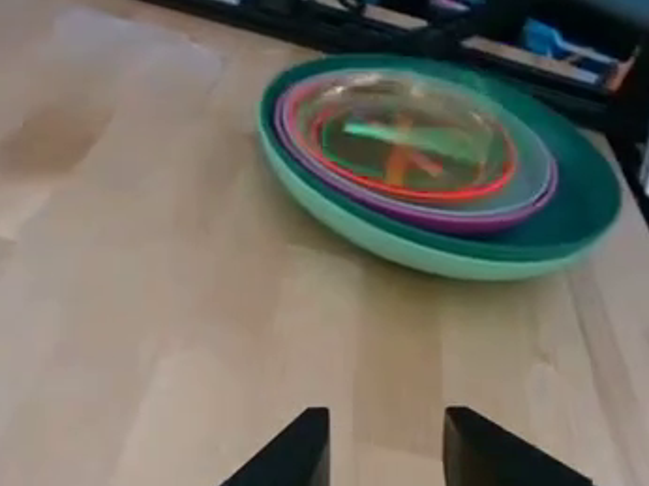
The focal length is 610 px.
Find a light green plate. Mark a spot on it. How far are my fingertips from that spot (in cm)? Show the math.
Where the fingertips would meet: pixel (384, 431), depth ≈ 11.0 cm
Light green plate: pixel (377, 235), depth ≈ 34.1 cm
Ahead = object depth − fingertip depth = 34.1 − 11.0 = 23.1 cm
Right of the fingertips ≈ 1.8 cm
Down from the fingertips ≈ -6.9 cm
Total distance = √(ahead² + right² + down²) = √(23.1² + 1.8² + (-6.9)²) = 24.2 cm
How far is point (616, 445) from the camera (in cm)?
32.1
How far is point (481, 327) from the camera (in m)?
0.36
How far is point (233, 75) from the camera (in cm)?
51.4
